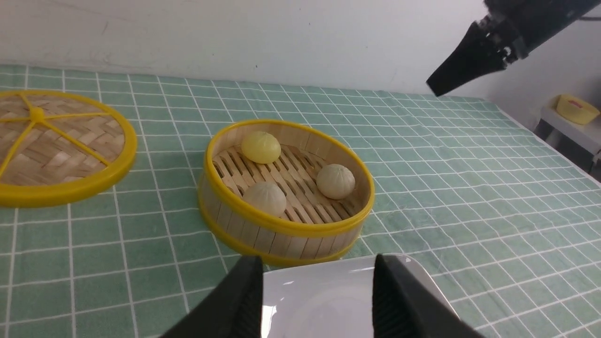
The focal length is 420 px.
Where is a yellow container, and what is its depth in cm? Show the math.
Pixel: (576, 108)
Edge pixels: (570, 121), (581, 100)
Span in the image = √((581 − 570)² + (121 − 100)²) = 24 px
Actual span ≈ 7.3 cm
Distance from the camera = focal length × actual span ÷ span in the image = 420 × 7.3 ÷ 24 = 127.8 cm
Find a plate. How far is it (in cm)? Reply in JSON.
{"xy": [319, 291], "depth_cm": 45.5}
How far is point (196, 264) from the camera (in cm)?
44.5
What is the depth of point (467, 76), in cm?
43.7
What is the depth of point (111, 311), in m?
0.38
